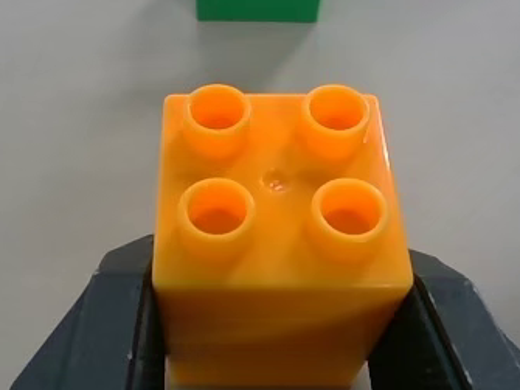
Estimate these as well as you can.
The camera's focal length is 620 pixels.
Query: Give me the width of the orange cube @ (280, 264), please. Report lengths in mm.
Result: Around 32 millimeters across.
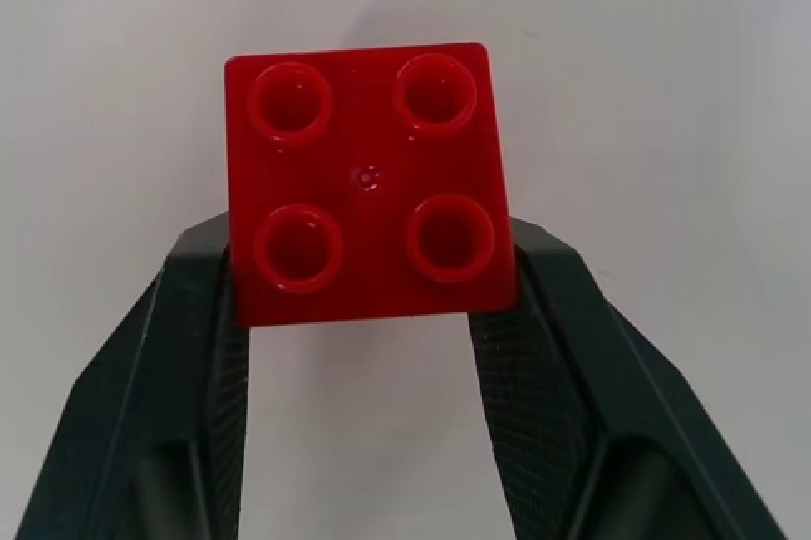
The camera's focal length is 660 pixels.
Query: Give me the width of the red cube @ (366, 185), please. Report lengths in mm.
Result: Around 33 millimeters across.
